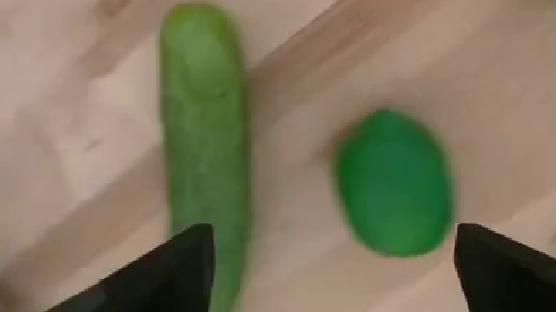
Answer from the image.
Input: To swap the places of the small lime located at [395, 182] and the cucumber located at [207, 160], which way in the image must the small lime located at [395, 182] move, right or left?
Output: left
Input: To shift a zoomed-in viewing window from the small lime located at [395, 182] over to the cucumber located at [207, 160], would the window move left or right?
Output: left
